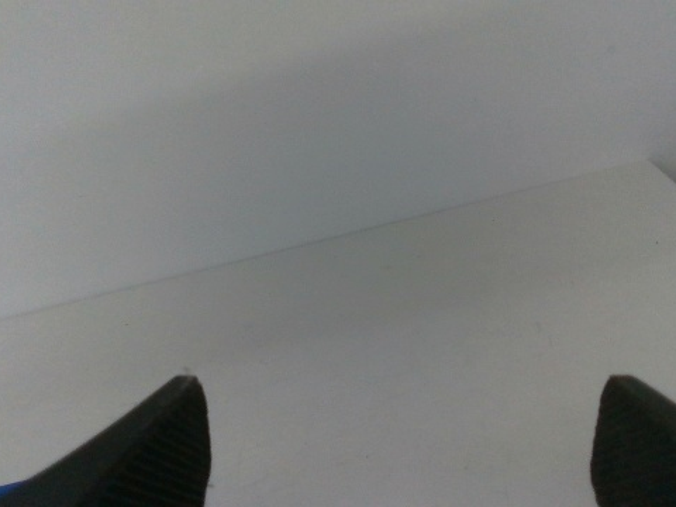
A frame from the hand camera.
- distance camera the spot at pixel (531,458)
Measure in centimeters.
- 32.9 centimeters
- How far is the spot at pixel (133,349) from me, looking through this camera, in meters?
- 0.574 meters
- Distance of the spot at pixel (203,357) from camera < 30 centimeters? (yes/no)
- no
